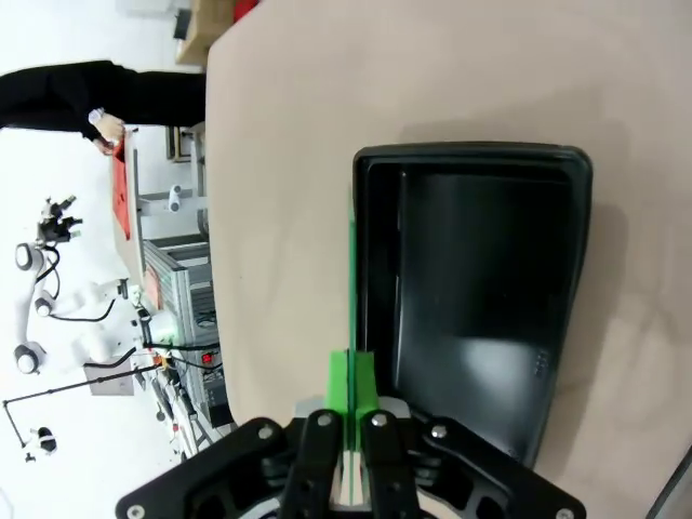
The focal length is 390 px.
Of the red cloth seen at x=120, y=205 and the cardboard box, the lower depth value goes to the red cloth.
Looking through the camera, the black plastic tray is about 0.21 meters away.
